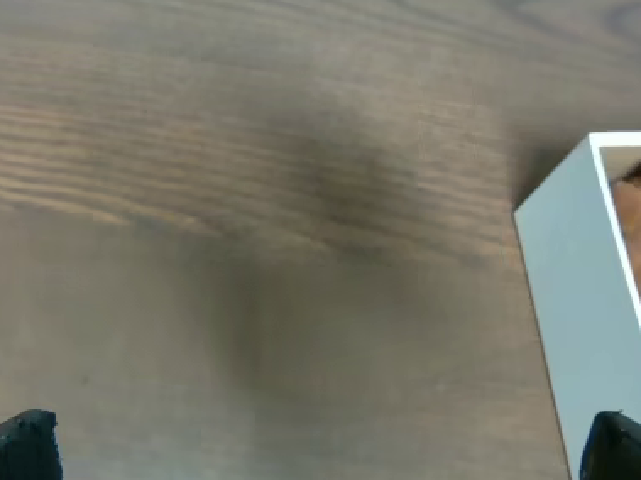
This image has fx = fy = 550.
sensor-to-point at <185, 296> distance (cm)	34.7
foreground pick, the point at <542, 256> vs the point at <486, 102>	point at <542, 256>
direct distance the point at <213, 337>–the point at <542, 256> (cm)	21.3
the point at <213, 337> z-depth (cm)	33.8
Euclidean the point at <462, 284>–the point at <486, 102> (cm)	15.4
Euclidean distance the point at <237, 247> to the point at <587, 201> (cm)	21.1
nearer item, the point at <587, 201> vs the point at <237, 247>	point at <587, 201>
